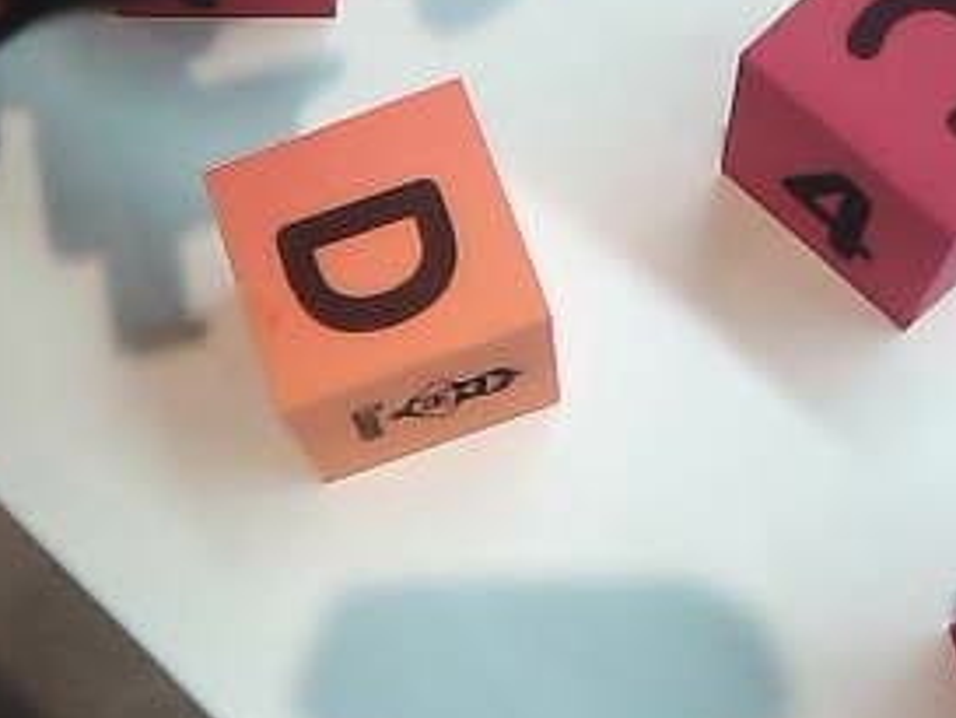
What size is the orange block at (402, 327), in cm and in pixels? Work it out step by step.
Real size: about 6.6 cm
Endpoints: (331, 127), (443, 440)
Size in pixels = sqrt((443 - 331)^2 + (440 - 127)^2) = 332 px
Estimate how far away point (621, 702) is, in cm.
30.4
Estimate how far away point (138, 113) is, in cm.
35.5
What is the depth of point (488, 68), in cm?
34.6
